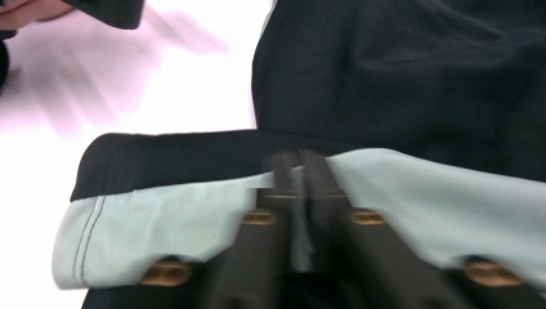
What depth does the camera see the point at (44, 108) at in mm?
197
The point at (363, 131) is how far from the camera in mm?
118
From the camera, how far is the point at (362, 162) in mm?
103
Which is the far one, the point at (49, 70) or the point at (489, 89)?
point at (49, 70)
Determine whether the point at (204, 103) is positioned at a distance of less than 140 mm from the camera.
No.
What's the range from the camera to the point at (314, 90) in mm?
133
